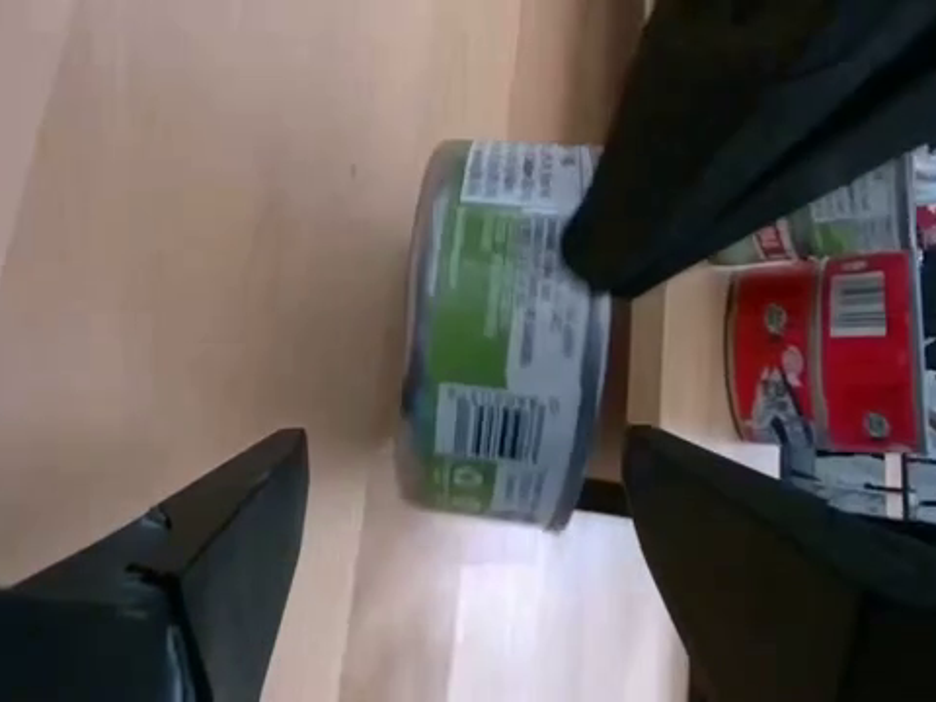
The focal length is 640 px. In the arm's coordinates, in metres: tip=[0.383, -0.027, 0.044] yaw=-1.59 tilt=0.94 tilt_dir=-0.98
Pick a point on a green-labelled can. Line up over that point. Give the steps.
Green-labelled can: pixel (504, 332)
Where the gripper would land: (268, 447)
Error right in the picture: about 0.008 m
Error up in the picture: about 0.021 m
Picture right, in the arm's axes = (cos(yaw), sin(yaw)) = (cos(-1.59), sin(-1.59)) = (-0.019, -1.000)
Picture up, in the arm's axes = (-sin(yaw), cos(yaw)) = (1.000, -0.019)
Move = error right * picture right + error up * picture up = 0.008 * (-0.019, -1.000) + 0.021 * (1.000, -0.019) = (0.021, -0.008) m
Goal = tip + move = (0.383, -0.027) + (0.021, -0.008) = (0.404, -0.035) m
Length of the move = sqrt(0.021^2 + (-0.008)^2) = 0.022 m
Lined up before moving (within 0.02 m)? 0.022 >= 0.02, so no
